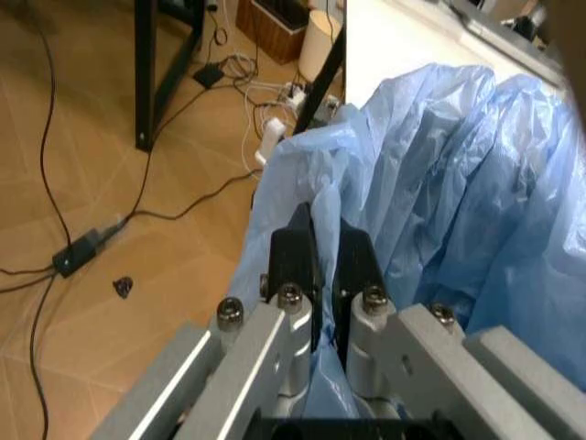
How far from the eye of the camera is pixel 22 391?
690mm

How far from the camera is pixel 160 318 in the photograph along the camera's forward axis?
0.881m

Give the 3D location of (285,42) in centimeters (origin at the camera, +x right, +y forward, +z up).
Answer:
(-4.8, 181.3, 82.8)

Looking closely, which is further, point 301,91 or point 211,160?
point 301,91

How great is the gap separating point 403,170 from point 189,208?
1040 mm

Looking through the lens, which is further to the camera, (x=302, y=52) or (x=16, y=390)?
(x=302, y=52)

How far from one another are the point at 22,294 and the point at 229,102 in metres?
1.026

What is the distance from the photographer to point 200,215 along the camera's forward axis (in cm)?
110.8

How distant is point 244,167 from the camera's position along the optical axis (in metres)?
1.316

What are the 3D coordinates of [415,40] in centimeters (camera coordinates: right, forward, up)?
(20.2, 48.7, 22.5)

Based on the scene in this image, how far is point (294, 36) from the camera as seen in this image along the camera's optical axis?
1808mm

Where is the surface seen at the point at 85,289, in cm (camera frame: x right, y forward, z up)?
(-60.0, 84.2, -14.5)

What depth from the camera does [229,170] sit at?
127.5 cm

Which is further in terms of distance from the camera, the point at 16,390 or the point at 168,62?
the point at 168,62

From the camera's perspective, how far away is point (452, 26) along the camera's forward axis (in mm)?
640

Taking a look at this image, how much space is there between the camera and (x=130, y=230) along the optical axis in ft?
3.205

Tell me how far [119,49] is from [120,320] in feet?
3.442

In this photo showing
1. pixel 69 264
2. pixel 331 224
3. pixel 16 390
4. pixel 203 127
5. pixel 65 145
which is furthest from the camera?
pixel 203 127

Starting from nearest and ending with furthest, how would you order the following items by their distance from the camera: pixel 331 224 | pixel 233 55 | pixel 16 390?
pixel 331 224
pixel 16 390
pixel 233 55

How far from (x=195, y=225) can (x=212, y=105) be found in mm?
565

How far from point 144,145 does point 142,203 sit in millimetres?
196

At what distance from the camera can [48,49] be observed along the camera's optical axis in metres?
1.175

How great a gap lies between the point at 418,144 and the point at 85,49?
1621 millimetres
